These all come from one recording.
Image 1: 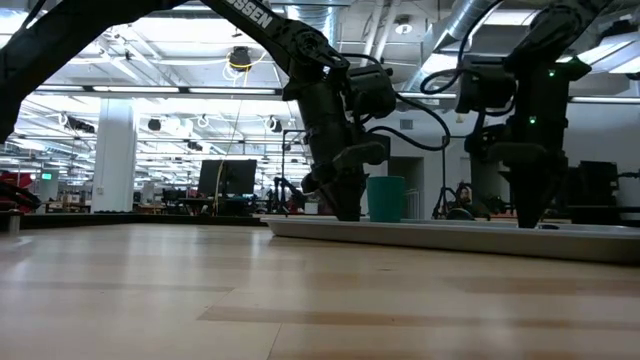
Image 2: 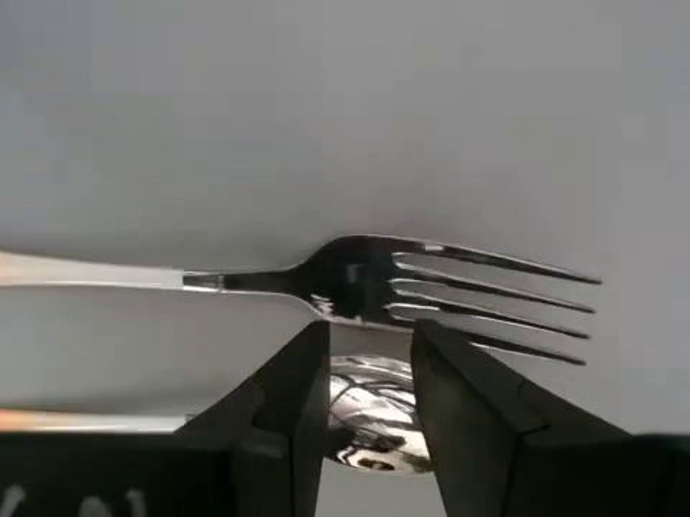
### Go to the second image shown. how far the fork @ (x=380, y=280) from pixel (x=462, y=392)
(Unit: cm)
approximately 5.1 centimetres

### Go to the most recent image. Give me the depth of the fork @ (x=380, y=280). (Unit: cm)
approximately 12.2 centimetres

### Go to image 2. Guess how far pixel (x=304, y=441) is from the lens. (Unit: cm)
approximately 6.5 centimetres

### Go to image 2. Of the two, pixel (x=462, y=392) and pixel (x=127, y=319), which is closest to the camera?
pixel (x=462, y=392)

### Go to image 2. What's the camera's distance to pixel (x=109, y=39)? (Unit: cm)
approximately 11.4 centimetres

